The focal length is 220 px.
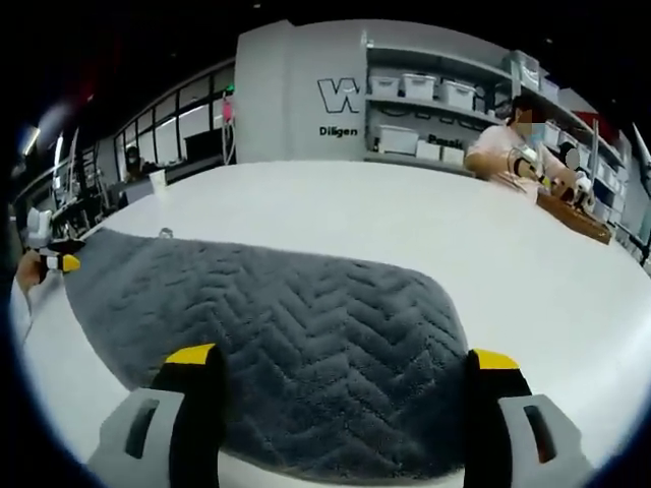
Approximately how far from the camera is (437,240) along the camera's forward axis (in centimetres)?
25.8

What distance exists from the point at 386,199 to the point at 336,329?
1.059 feet

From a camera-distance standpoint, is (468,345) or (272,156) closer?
(468,345)

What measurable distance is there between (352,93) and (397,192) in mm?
2360

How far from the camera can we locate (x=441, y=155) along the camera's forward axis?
6.019ft

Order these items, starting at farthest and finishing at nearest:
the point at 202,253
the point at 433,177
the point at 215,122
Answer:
1. the point at 215,122
2. the point at 433,177
3. the point at 202,253

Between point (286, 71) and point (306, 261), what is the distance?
9.342ft

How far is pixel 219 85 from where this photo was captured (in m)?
2.57

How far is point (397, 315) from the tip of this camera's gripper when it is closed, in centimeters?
3.3

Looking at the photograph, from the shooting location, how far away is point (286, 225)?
0.29m

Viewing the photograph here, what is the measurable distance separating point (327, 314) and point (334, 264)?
5.8 centimetres

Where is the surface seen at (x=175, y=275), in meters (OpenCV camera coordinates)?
(-0.161, 0.022, 0.171)

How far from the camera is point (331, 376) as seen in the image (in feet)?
0.34

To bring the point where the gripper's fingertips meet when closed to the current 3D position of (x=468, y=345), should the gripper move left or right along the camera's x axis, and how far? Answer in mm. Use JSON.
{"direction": "right", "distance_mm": 82}

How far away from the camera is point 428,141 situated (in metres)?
2.14

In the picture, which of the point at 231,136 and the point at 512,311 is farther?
the point at 231,136

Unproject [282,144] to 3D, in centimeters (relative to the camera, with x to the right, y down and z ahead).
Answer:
(-67.2, -135.0, 238.3)

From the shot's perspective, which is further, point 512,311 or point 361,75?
point 361,75

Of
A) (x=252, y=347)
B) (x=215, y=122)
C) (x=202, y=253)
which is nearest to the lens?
(x=252, y=347)

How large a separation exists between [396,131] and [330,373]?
2227 mm

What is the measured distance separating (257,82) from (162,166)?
1677mm

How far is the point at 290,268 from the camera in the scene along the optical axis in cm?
18.7

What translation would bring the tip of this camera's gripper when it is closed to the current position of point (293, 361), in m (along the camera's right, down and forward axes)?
(-0.036, 0.006, -0.017)

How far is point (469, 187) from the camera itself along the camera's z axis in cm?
59.3

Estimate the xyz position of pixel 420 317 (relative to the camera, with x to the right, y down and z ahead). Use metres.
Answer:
(0.057, 0.044, 0.133)

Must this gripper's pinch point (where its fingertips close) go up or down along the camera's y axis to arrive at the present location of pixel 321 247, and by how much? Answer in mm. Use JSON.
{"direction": "up", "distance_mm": 62}

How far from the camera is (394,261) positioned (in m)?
0.21
